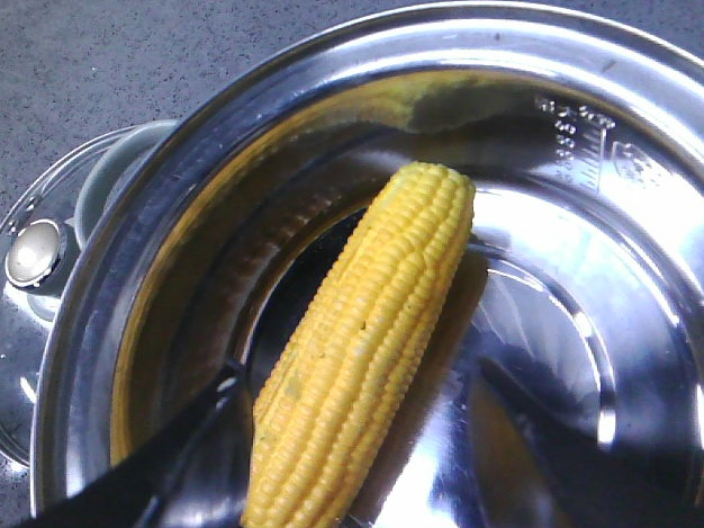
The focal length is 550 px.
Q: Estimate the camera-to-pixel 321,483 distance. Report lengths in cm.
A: 18.9
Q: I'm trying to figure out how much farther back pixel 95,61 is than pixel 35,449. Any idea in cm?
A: 28.9
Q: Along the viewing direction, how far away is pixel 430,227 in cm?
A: 20.3
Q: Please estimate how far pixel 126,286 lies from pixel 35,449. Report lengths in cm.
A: 5.9
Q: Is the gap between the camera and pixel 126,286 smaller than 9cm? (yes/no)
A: no
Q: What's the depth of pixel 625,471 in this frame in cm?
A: 7.2
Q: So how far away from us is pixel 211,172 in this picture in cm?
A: 21.2
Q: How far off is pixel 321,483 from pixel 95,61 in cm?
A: 42.4
